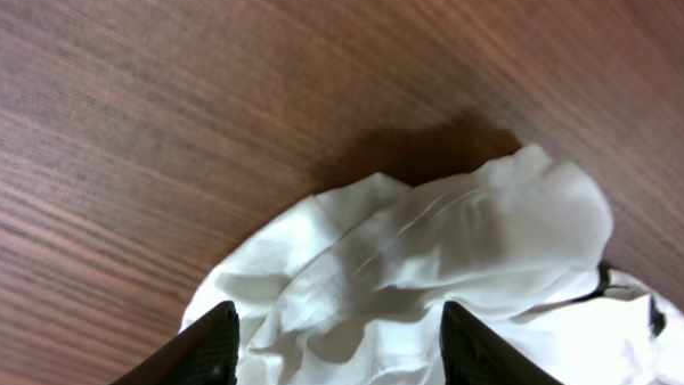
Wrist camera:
Camera-to-point at (58, 240) range?
A) 5.1 inches
B) 2.5 inches

A

What is the direct line distance between the point at (369, 17) and the point at (457, 27)?
A) 0.8 inches
B) 0.3 inches
C) 0.5 inches
D) 1.2 inches

D

Depth reading at the point at (457, 27)?
A) 5.0 inches
B) 9.0 inches

A

From this vantage point, how far off is the point at (479, 204)?
A) 5.3 inches
B) 1.2 inches
C) 2.5 inches
D) 0.6 inches

A

Where along the depth axis is the point at (3, 287), counting from the camera?
A) 1.7 inches
B) 5.3 inches
C) 2.9 inches

B

Estimate the distance between the camera and the point at (369, 17).
A) 4.7 inches
B) 2.5 inches
C) 9.0 inches
D) 1.3 inches

A

How far from the point at (479, 204) is the point at (244, 58)?
A) 3.8 inches
B) 5.9 inches

A

is the point at (244, 58) further away than 8.9 inches from cam
A) Yes
B) No

B

